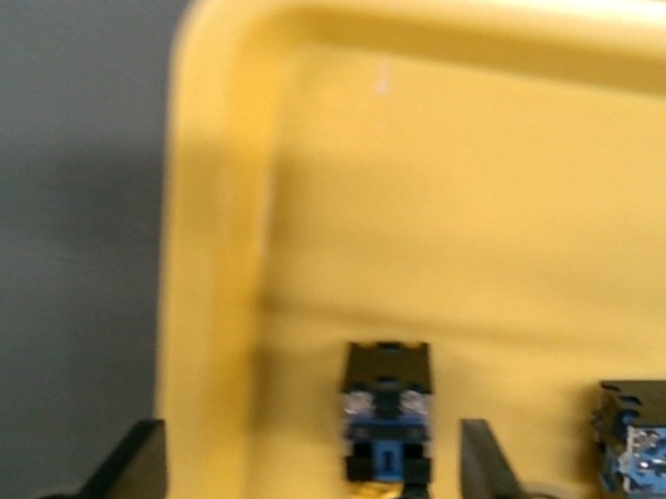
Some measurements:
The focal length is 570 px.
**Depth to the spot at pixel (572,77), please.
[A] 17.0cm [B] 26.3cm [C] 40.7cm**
A

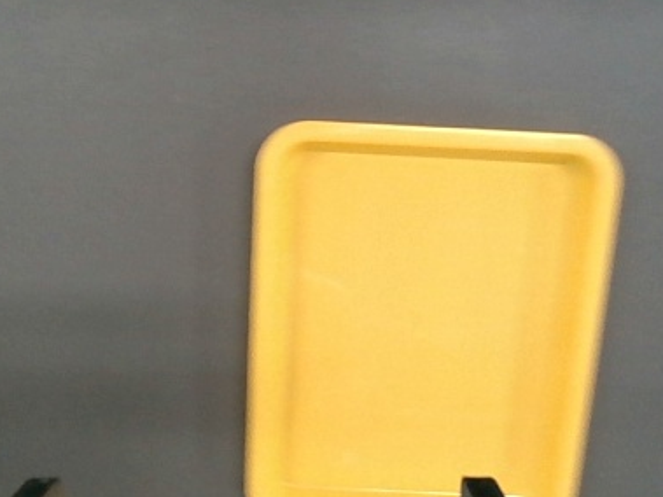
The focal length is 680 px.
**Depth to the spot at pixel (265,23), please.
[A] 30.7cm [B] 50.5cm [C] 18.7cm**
B

